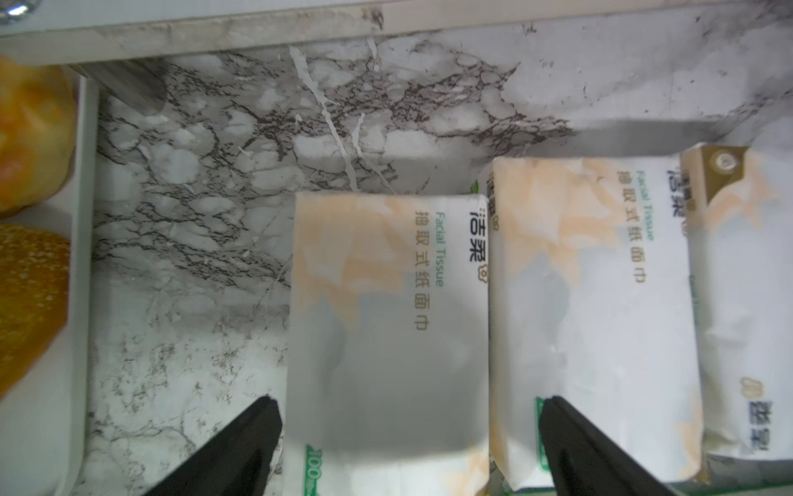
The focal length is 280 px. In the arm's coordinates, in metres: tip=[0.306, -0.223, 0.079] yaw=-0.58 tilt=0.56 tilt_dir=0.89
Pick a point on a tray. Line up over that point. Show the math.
Tray: pixel (79, 289)
Where the gripper would land: (402, 392)
Gap right in the picture: about -0.172 m
Gap up in the picture: about 0.037 m
Picture right, in the arm's axes = (cos(yaw), sin(yaw)) = (cos(-0.58), sin(-0.58)) = (0.836, -0.548)
Picture up, in the arm's axes = (-sin(yaw), cos(yaw)) = (0.548, 0.836)
Move = gap right * picture right + gap up * picture up = -0.172 * (0.836, -0.548) + 0.037 * (0.548, 0.836) = (-0.124, 0.125) m
New position = tip + move = (0.306, -0.223) + (-0.124, 0.125) = (0.182, -0.098) m
Length of the move = sqrt((-0.124)^2 + 0.125^2) = 0.176 m
Lined up to begin with (within 0.02 m)? 0.176 >= 0.02, so no
